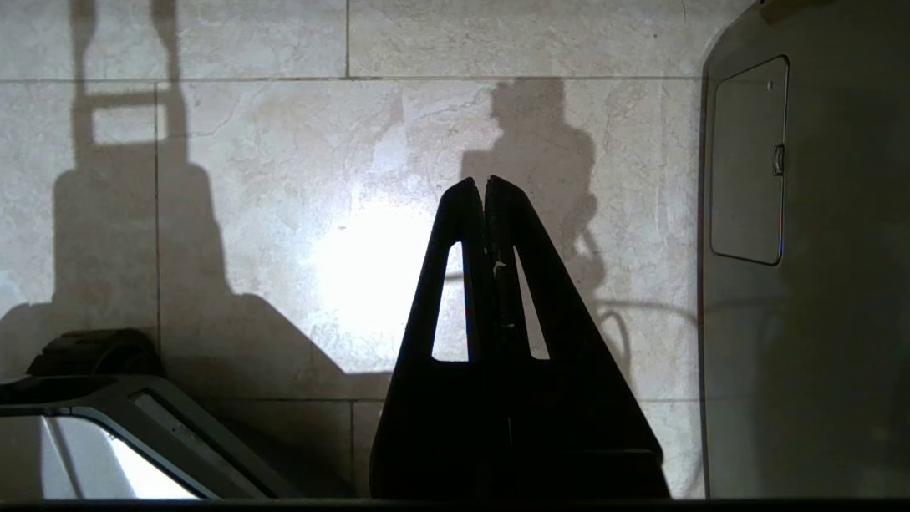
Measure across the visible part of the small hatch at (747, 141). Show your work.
Real size ≈ 16.4 cm
Edge pixels: (743, 259), (750, 67)
Size in pixels = √((750 - 743)² + (259 - 67)²) = 192 px
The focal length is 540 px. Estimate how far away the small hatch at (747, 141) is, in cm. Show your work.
Distance = focal length × real size / size in pixels = 540 × 16.4 / 192 = 46.1 cm
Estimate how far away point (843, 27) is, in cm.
35.1
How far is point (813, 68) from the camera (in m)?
0.380
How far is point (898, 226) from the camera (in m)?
0.309
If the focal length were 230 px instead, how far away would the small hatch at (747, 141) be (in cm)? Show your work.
Distance = focal length × real size / size in pixels = 230 × 16.4 / 192 = 19.6 cm
